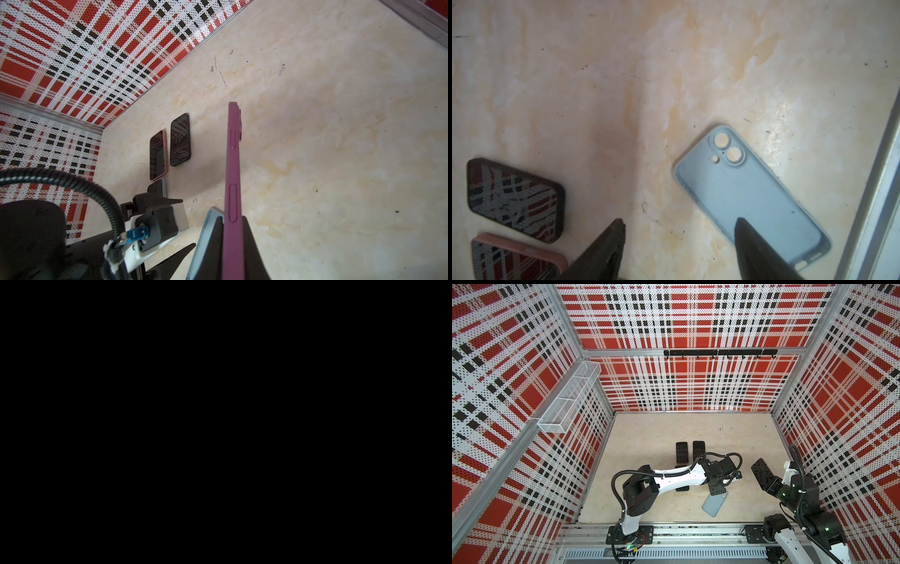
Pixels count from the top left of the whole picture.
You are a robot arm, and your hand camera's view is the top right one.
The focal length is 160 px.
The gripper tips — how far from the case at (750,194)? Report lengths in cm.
9.3 cm
